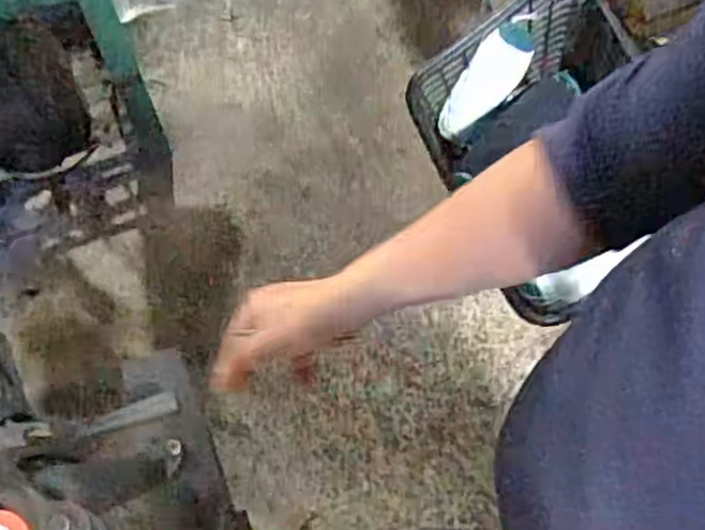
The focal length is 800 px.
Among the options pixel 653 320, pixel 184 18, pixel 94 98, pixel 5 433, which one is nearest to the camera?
pixel 653 320

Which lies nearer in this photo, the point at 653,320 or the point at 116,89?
the point at 653,320

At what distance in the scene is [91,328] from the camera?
1.426 meters

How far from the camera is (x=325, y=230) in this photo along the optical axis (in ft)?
4.765

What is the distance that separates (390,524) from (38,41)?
36.94 inches

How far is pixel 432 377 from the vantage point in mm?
1396

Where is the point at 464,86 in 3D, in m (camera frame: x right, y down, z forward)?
(0.126, -0.200, 0.894)

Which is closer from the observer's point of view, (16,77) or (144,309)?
(16,77)

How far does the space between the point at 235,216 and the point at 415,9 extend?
63.8cm

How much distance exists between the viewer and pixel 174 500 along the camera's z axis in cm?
69.7

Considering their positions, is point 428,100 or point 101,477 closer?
point 101,477

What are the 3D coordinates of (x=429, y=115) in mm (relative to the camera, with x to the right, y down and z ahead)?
(91, -177, 943)

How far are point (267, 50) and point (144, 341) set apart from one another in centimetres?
64.9

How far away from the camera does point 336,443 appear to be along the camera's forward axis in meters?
1.358

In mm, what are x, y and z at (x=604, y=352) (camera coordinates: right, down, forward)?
(92, 32, 289)

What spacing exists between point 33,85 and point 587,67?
34.41 inches

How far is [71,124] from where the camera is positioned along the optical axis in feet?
4.536

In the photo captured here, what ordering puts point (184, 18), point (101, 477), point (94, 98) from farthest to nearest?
1. point (184, 18)
2. point (94, 98)
3. point (101, 477)

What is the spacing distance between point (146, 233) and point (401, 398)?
1.875 feet

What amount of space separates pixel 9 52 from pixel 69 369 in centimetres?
52.7

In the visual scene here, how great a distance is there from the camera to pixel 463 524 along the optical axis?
1.289m

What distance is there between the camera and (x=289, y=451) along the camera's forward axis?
1.344 metres

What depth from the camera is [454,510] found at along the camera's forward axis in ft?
4.279
